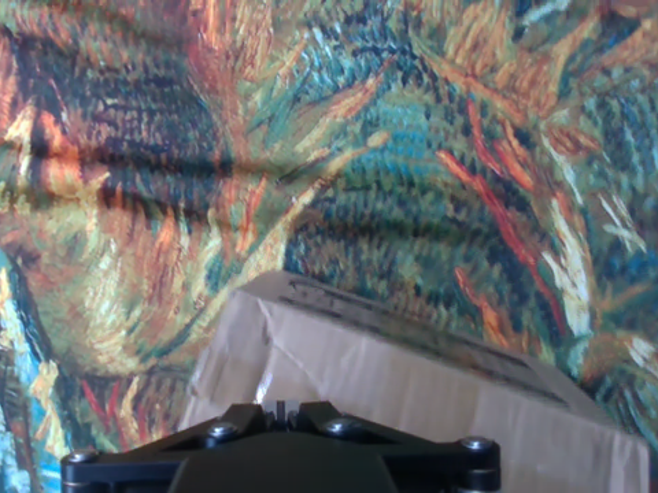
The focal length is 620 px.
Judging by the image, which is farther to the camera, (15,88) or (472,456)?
(15,88)

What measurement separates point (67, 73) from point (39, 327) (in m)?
0.185

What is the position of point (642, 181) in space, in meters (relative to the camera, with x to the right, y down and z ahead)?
(0.207, -0.043, 0.426)

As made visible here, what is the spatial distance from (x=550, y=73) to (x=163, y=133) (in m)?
0.267

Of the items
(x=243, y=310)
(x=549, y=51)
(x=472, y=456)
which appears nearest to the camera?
(x=472, y=456)

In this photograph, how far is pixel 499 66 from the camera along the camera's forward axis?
16.73 inches

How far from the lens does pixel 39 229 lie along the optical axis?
1.436ft

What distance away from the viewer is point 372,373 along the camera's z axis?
28.8cm

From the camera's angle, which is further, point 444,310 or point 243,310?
point 444,310

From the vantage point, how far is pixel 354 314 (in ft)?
1.126

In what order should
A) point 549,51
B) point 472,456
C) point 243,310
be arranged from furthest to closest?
point 549,51, point 243,310, point 472,456

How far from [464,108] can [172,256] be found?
0.747 feet

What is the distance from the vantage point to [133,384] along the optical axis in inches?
17.42

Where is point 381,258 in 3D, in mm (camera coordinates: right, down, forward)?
(37, 8, 434)

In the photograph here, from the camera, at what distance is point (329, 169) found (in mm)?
429

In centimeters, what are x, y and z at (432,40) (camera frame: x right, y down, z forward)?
(7.0, -14.0, 42.5)

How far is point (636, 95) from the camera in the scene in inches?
16.66

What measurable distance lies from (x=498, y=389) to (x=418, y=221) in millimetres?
157

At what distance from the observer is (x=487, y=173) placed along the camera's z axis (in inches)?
16.85

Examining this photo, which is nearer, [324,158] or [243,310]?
[243,310]

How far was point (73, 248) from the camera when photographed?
1.436 feet

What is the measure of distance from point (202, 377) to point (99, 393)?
0.691ft

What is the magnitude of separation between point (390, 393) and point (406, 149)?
19.7cm
